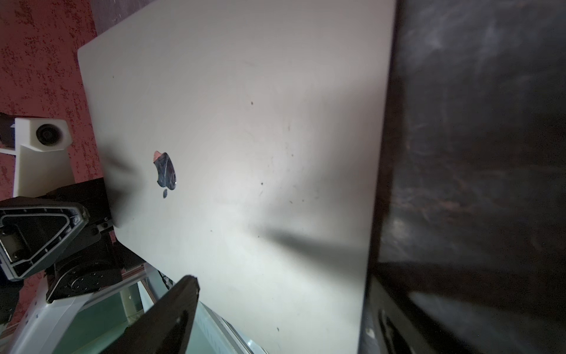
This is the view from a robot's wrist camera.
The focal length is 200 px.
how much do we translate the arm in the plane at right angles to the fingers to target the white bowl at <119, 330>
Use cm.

Not visible.

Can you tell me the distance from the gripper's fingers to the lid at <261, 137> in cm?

~6.8cm.

